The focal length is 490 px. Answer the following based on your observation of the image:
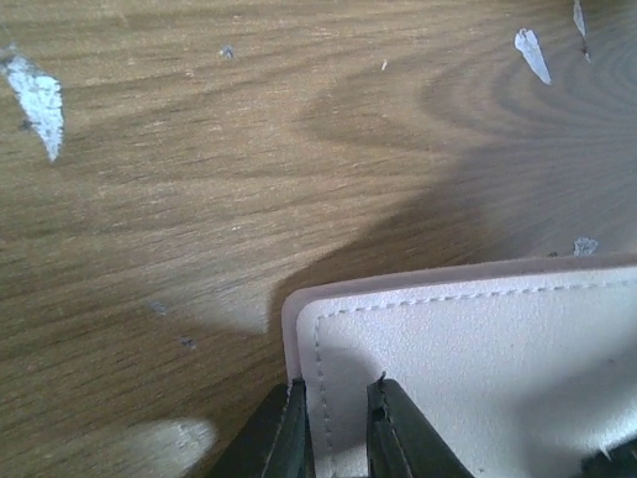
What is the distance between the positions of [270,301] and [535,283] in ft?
0.17

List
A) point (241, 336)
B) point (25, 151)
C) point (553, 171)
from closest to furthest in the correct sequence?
point (25, 151) → point (241, 336) → point (553, 171)

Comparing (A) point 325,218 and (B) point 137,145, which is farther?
(A) point 325,218

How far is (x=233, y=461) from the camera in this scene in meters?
0.06

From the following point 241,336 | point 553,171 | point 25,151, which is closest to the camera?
point 25,151

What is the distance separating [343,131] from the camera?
0.342ft

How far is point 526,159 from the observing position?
0.480ft

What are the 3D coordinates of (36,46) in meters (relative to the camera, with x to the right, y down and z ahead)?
(-0.041, -0.028, 0.071)

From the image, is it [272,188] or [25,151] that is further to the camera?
[272,188]

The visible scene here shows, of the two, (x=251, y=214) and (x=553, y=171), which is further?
(x=553, y=171)

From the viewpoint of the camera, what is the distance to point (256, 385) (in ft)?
0.31

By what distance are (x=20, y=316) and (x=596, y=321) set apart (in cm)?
10.6

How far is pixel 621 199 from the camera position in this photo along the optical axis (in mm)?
187

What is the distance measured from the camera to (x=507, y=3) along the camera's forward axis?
0.14m

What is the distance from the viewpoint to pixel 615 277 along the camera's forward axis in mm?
98

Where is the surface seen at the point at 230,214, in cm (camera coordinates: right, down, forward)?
(-1.6, -0.5, 8.9)

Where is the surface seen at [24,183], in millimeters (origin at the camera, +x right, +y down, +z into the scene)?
(-42, -8, 70)

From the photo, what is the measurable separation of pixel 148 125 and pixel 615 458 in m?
0.10

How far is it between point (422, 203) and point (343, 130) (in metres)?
0.03

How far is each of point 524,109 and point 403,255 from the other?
67 mm

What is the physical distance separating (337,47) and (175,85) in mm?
38

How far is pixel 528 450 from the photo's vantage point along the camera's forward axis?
0.333 ft

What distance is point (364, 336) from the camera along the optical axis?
0.304ft
